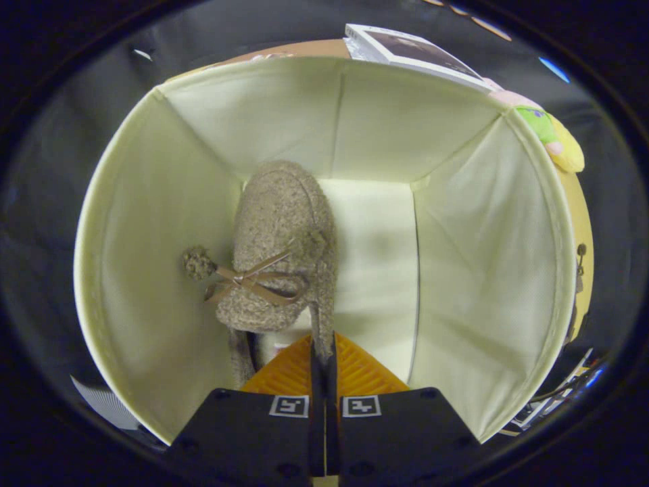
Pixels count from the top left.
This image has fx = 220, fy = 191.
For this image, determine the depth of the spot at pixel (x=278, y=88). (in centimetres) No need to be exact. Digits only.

9

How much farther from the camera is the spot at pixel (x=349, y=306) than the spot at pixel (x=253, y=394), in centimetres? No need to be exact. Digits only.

15

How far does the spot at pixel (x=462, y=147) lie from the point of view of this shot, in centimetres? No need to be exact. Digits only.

13

